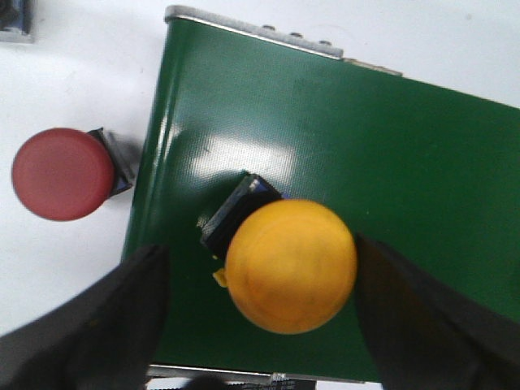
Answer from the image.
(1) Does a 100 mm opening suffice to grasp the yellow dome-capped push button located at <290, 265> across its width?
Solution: Yes.
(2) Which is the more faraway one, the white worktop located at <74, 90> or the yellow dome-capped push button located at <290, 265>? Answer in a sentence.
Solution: The white worktop sits farther back.
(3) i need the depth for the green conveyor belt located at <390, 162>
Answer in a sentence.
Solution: Its depth is about 195 mm.
